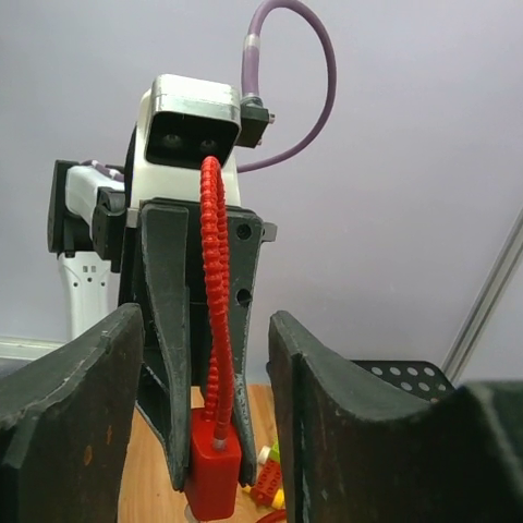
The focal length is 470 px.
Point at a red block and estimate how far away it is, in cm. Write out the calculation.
Pixel: (209, 489)
Edge pixels: (191, 463), (238, 468)
Size in the image = sqrt((238 - 191)**2 + (468 - 463)**2) = 47 px
Physical size ~ 1.8 cm
Distance from the camera = focal length * physical size / size in the image = 470 * 1.8 / 47 = 18.0 cm
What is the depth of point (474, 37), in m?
0.747
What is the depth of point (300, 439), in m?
0.085
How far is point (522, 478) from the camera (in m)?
0.030
